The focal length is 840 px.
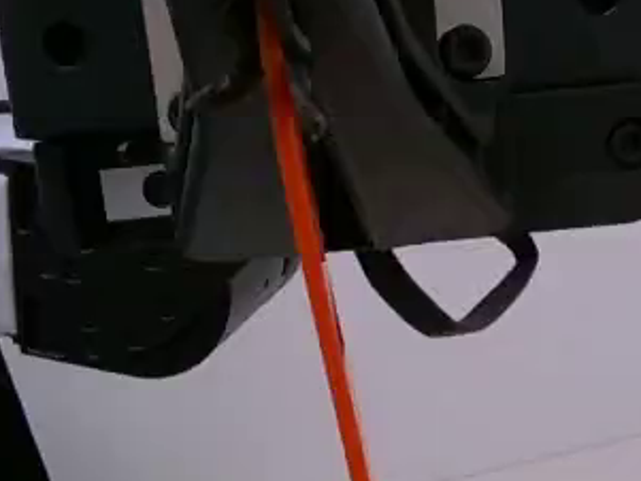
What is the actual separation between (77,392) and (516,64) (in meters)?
0.787

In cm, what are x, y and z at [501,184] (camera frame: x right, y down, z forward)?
(2.5, -0.8, 11.5)

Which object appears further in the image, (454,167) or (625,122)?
(625,122)

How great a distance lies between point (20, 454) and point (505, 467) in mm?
1484

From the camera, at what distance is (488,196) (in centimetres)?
10.8

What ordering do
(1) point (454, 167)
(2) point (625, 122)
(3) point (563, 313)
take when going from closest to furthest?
1. (1) point (454, 167)
2. (2) point (625, 122)
3. (3) point (563, 313)

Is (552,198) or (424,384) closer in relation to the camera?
(552,198)

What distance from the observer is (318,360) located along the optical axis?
83.4 centimetres

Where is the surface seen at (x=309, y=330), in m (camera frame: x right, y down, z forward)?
(-0.010, 0.090, 0.829)

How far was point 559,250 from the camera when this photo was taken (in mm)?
810

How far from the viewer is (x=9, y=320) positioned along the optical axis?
0.775 feet

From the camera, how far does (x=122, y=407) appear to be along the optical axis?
2.781 ft

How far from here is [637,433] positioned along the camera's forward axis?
844 millimetres

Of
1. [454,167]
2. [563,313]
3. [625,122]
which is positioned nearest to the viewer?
[454,167]

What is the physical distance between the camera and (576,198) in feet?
0.407

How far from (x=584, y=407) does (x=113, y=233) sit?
0.779 metres

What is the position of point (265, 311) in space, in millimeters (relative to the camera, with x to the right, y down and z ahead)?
(-53, 71, 825)

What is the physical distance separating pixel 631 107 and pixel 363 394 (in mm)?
739

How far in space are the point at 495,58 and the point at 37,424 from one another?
0.827 m

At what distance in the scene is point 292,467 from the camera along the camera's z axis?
0.855 metres

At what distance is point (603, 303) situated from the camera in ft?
2.691

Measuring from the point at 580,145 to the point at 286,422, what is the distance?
75.3 centimetres
